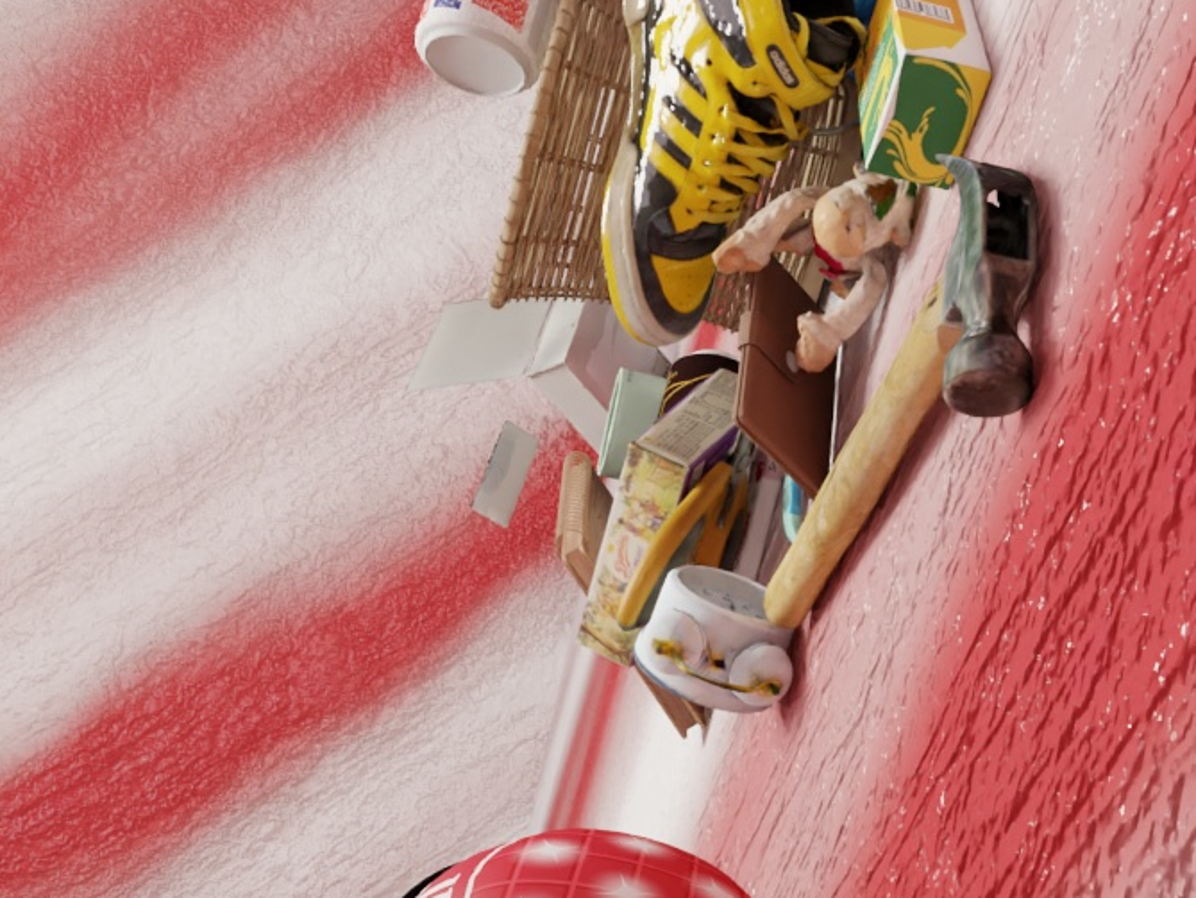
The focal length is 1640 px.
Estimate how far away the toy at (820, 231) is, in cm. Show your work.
Edge pixels: (904, 180), (801, 369)
Real size ≈ 10.9 cm
Size in pixels = √((904 - 801)² + (369 - 180)²) = 215 px
Distance from the camera = focal length · real size / size in pixels = 1640 · 10.9 / 215 = 83.1 cm
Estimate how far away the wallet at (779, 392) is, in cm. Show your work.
Edge pixels: (771, 260), (813, 495)
Real size ≈ 12.8 cm
Size in pixels = √((813 - 771)² + (495 - 260)²) = 239 px
Distance from the camera = focal length · real size / size in pixels = 1640 · 12.8 / 239 = 87.8 cm
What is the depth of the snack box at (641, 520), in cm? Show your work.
Edge pixels: (737, 364), (594, 651)
Real size ≈ 20.0 cm
Size in pixels = √((737 - 594)² + (651 - 364)²) = 321 px
Distance from the camera = focal length · real size / size in pixels = 1640 · 20.0 / 321 = 102.2 cm
